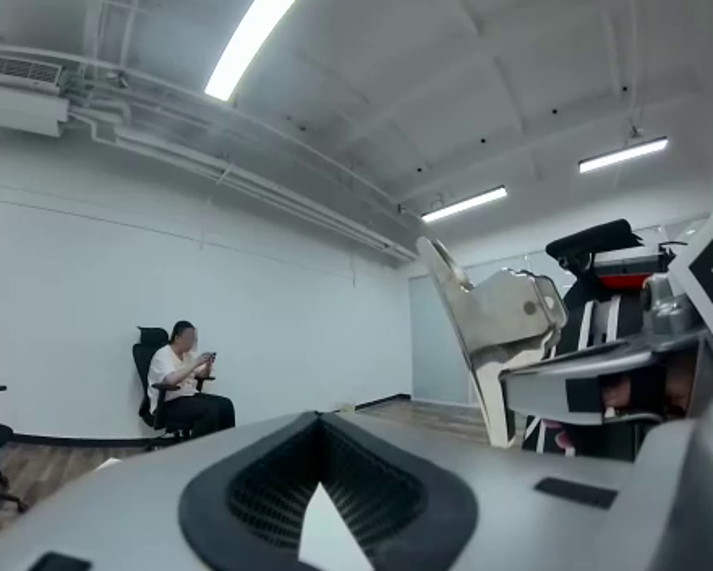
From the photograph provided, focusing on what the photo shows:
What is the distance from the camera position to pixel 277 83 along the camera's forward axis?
7.013 feet

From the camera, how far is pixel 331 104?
2496 millimetres

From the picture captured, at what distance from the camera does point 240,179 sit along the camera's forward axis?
227.8 centimetres

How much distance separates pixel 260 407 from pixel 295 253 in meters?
1.984

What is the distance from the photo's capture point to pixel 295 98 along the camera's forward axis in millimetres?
2363

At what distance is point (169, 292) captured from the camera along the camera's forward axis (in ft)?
6.281

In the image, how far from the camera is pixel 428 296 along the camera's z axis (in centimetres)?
451.7

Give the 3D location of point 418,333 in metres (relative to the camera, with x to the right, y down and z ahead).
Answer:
(1.175, 0.882, 4.518)

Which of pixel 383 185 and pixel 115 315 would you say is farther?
pixel 383 185

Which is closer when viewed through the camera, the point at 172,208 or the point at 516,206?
the point at 172,208

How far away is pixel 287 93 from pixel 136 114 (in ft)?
5.278

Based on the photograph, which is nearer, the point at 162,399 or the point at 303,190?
the point at 162,399

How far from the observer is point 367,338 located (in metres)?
3.936

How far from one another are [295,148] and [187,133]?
128.7cm

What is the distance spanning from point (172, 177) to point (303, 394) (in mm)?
3009

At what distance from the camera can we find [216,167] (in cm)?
208.3

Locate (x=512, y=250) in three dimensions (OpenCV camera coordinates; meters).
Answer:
(2.527, -0.572, 3.706)
